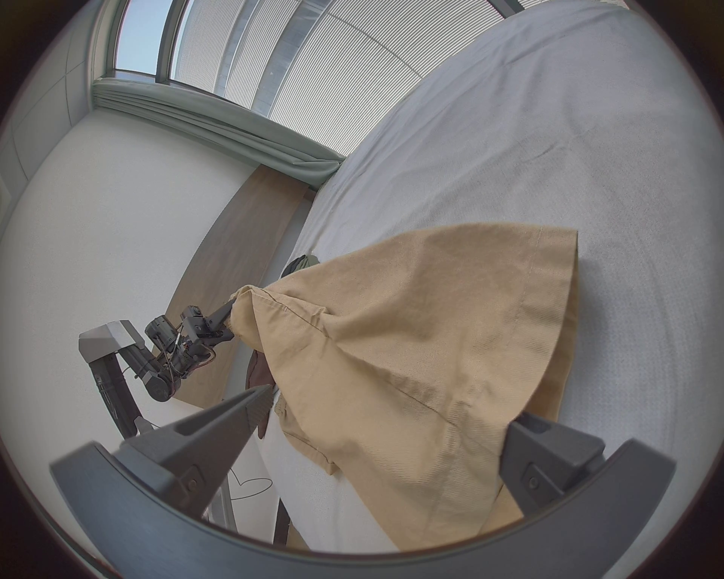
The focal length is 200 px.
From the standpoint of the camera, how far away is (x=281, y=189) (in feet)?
3.931

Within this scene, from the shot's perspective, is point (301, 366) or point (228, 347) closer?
point (301, 366)

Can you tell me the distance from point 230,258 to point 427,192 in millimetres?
1041

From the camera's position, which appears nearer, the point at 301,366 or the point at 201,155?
the point at 301,366

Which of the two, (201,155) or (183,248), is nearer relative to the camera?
(183,248)

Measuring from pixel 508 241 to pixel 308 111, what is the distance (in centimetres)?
135.7

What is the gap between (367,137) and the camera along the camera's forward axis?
894mm

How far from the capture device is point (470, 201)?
0.547ft

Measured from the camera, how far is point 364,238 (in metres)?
0.341

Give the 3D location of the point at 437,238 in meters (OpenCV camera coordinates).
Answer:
(0.055, -0.037, 0.133)

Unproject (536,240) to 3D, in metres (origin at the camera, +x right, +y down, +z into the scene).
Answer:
(0.096, -0.027, 0.083)

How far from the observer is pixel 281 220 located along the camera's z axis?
114.6 cm

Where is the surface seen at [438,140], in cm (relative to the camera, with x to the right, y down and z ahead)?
(12.8, -24.9, 26.4)

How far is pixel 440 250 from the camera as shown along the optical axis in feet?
0.434

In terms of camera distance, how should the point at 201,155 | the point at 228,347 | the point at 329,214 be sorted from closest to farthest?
the point at 329,214 < the point at 228,347 < the point at 201,155

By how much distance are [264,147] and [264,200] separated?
345 millimetres

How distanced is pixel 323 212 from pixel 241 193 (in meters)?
0.704

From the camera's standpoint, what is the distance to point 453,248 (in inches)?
4.97

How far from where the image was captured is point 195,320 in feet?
0.918

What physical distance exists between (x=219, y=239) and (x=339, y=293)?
1.069 meters

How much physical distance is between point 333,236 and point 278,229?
2.573ft

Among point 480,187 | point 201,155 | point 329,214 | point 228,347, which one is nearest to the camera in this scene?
point 480,187

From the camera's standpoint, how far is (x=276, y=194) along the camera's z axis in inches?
46.00
